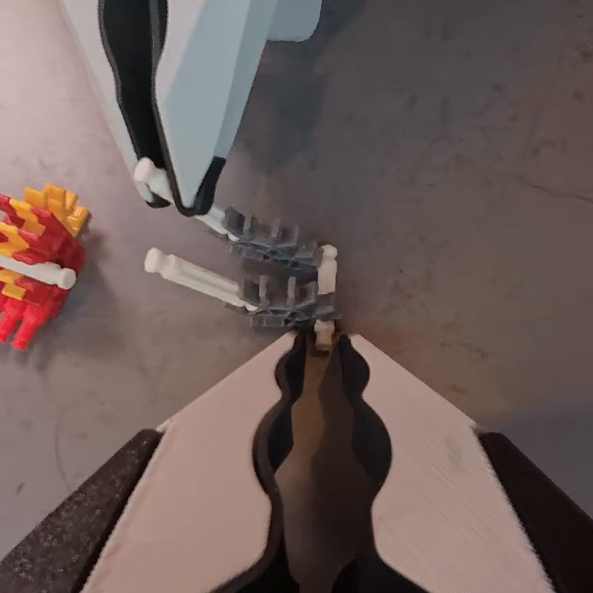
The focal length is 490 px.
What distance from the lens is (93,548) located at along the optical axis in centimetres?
6.9

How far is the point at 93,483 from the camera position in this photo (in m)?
0.082

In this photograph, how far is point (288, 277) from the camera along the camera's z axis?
16.0cm

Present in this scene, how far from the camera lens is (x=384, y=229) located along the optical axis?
17.2cm

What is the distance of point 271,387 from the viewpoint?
10.8 centimetres

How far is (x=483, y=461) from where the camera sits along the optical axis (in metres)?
0.084

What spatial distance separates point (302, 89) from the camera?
7.69 inches
